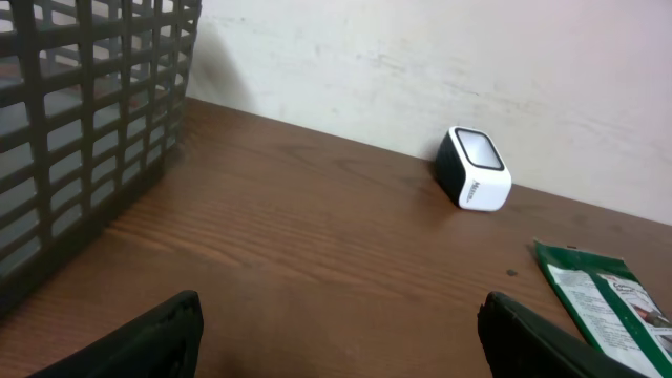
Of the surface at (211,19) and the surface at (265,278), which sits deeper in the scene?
The surface at (211,19)
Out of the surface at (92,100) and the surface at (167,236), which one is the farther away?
The surface at (167,236)
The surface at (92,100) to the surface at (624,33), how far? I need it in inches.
Approximately 27.3 inches
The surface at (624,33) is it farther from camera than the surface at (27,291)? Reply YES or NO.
YES
